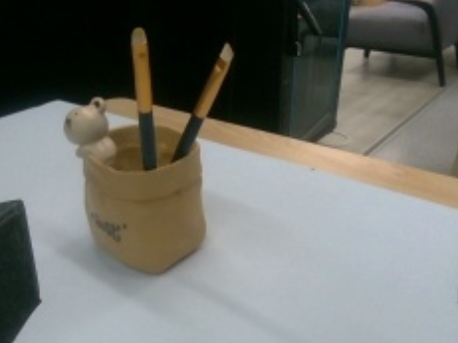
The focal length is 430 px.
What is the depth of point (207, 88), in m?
0.227
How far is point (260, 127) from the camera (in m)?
1.584
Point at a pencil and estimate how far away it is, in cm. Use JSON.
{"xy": [223, 64], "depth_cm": 21.6}
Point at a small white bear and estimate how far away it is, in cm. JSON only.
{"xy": [86, 123], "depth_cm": 25.6}
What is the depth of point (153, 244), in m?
0.272
